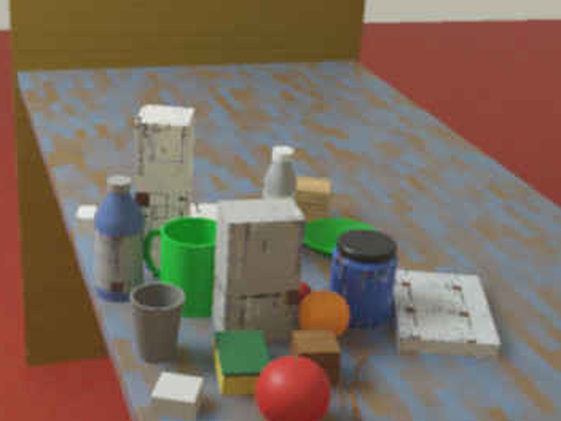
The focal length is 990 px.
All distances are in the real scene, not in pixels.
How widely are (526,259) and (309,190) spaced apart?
1.145 feet

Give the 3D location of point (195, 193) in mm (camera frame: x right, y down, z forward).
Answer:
(-144, -28, 1664)

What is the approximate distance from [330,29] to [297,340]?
1.40 m

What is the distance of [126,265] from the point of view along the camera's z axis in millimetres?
1296

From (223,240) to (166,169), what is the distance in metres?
0.22

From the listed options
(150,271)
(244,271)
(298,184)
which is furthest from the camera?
(298,184)

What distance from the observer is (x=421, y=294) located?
4.445 feet

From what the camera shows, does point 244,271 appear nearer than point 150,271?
Yes

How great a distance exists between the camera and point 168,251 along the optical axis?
126.7 cm

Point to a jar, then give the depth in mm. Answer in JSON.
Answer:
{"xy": [365, 275], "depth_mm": 1260}

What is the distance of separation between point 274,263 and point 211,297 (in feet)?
0.41

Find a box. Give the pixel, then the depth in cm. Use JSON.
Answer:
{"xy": [163, 166], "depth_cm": 137.9}

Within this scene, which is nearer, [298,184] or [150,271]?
[150,271]

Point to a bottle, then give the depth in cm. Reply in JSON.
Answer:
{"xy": [118, 243], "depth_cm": 127.9}

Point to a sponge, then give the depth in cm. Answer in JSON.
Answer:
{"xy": [239, 361], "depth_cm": 115.0}

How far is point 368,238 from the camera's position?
51.02 inches

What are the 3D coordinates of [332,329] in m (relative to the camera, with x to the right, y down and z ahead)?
(0.065, 0.149, 1.236)

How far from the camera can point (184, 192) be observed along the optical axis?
1394 mm

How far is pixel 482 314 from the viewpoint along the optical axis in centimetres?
131.4

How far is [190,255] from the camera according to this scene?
1.25 meters

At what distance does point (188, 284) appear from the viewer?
1.27 metres
